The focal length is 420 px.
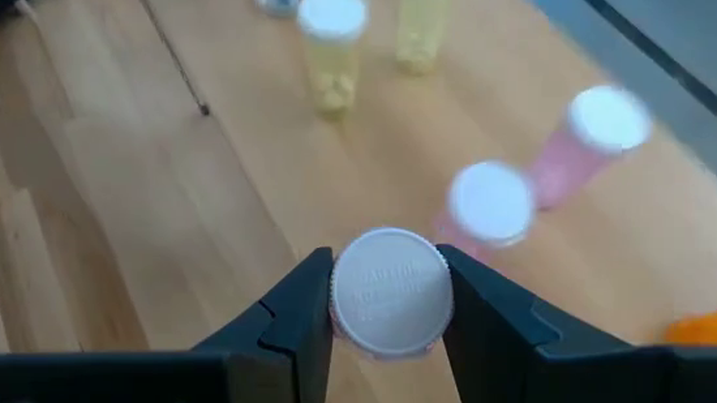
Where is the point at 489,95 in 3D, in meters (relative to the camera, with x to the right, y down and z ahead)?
(0.070, -0.056, 0.225)

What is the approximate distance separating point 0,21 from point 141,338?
1.215ft

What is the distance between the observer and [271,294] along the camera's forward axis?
0.255 ft

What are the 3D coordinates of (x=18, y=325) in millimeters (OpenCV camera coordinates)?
(-253, 92, 308)

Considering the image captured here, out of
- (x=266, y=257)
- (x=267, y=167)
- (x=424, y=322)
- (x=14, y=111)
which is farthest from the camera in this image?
(x=14, y=111)

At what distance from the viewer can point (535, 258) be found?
191 millimetres

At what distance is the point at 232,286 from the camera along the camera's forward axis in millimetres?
326

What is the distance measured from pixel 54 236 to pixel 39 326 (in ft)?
0.232

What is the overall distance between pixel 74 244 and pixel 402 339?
34.3 centimetres

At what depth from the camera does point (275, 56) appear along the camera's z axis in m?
0.231

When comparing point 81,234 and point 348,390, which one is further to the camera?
point 81,234

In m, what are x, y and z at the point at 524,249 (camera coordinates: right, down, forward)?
(0.075, 0.022, 0.193)

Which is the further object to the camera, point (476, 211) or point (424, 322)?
point (476, 211)

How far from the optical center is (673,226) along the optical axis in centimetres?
19.9

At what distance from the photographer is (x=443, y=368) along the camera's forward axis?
0.173 metres

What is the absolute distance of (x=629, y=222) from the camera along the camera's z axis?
20.0 cm

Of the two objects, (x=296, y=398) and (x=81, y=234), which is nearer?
(x=296, y=398)

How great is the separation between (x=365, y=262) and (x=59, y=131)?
1.313ft

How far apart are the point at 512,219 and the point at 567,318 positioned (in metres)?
0.067

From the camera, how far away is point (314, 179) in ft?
0.667

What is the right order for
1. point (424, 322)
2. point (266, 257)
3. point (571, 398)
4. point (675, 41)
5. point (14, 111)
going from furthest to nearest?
point (675, 41), point (14, 111), point (266, 257), point (424, 322), point (571, 398)

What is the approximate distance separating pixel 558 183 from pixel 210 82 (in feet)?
0.588

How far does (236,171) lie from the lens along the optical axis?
14.36 inches
